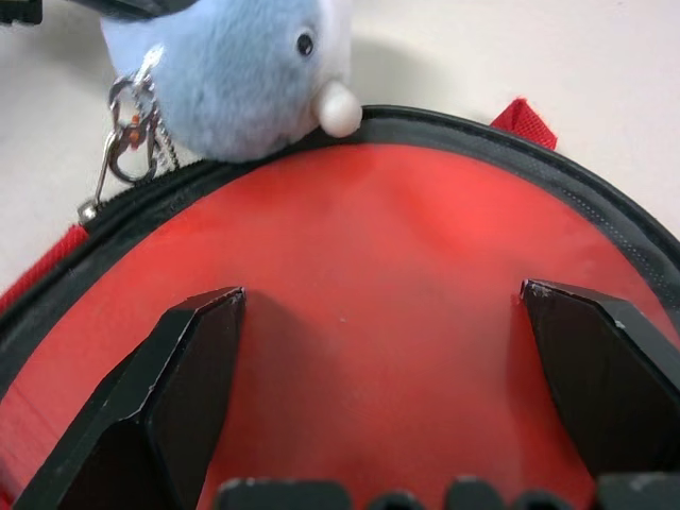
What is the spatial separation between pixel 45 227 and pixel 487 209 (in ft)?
0.454

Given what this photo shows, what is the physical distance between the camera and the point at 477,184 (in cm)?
12.1

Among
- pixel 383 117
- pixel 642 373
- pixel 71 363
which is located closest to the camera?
pixel 642 373

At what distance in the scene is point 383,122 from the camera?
0.129 meters

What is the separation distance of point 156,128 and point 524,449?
12.2 centimetres

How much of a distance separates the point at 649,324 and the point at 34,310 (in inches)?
5.04

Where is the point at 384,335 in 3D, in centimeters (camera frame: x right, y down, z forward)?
(1.1, 1.9, 9.8)

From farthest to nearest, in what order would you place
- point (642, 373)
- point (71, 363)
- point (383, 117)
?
point (383, 117)
point (71, 363)
point (642, 373)

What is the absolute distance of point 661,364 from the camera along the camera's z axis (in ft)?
0.201

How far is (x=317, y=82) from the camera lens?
11.8 cm

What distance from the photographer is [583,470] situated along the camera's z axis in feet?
0.266

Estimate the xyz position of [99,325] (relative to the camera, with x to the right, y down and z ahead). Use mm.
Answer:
(-56, 17, 99)

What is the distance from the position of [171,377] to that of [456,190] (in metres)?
0.090

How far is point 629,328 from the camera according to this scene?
68 mm

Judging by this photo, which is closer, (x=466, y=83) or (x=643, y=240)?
(x=643, y=240)

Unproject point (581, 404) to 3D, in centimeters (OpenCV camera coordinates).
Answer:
(4.6, 2.8, 7.7)

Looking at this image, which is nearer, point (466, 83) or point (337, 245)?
point (337, 245)

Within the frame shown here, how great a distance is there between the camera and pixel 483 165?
125mm

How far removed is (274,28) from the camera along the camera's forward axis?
0.102m

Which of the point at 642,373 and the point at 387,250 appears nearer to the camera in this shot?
the point at 642,373

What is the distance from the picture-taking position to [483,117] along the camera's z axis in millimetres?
158

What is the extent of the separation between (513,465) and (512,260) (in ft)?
0.160

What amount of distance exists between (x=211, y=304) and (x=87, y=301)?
0.041 metres
